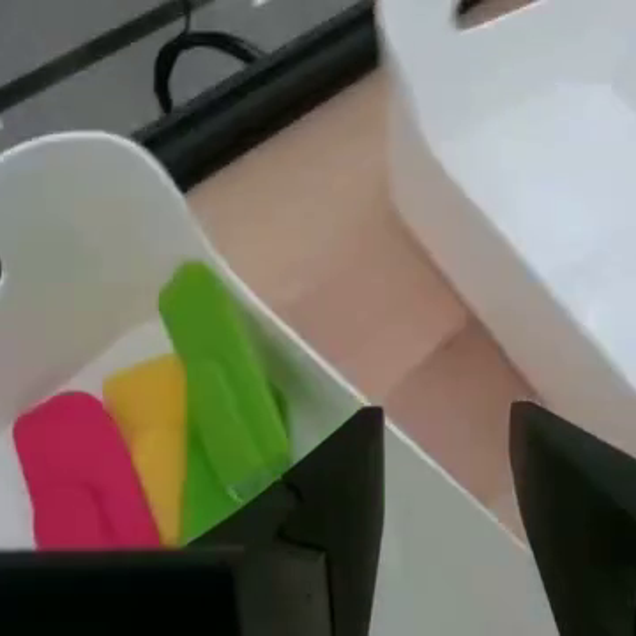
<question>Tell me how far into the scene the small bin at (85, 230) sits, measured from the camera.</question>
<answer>around 14.7 centimeters</answer>
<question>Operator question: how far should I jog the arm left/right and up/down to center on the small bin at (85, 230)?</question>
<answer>left 8.9 centimeters, up 2.8 centimeters</answer>
